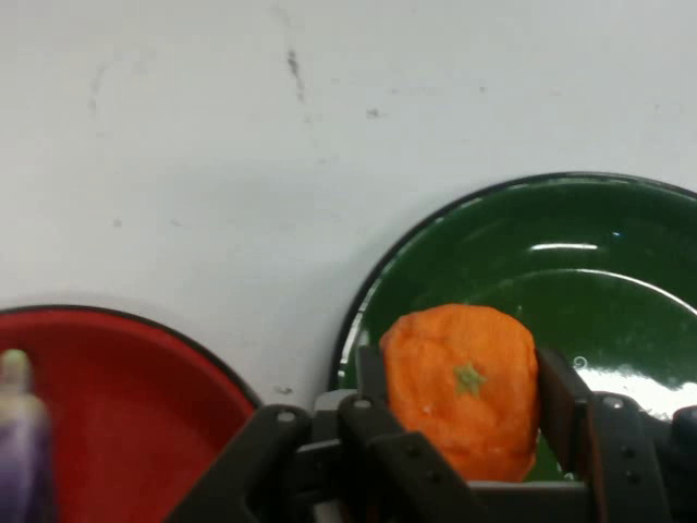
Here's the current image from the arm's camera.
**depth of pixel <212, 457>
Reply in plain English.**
The distance from the camera to pixel <212, 457> is 10.9 inches.

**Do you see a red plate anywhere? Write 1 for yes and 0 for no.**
1

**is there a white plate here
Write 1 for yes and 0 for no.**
0

